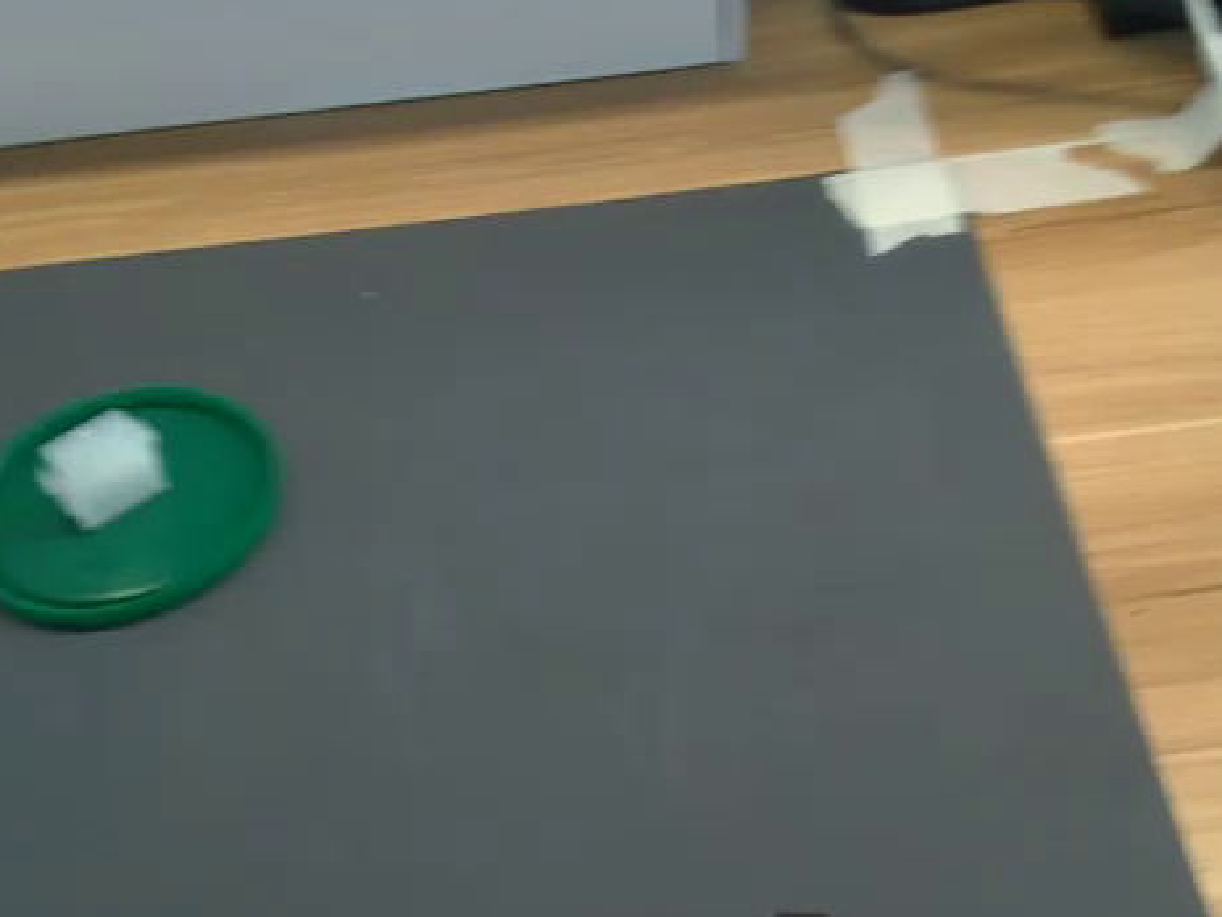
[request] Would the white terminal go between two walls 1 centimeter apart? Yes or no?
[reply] No.
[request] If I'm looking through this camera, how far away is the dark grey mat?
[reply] Roughly 42.1 centimeters.
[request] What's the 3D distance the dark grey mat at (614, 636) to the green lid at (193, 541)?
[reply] Roughly 12.4 centimeters.
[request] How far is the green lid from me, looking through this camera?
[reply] Roughly 44.7 centimeters.
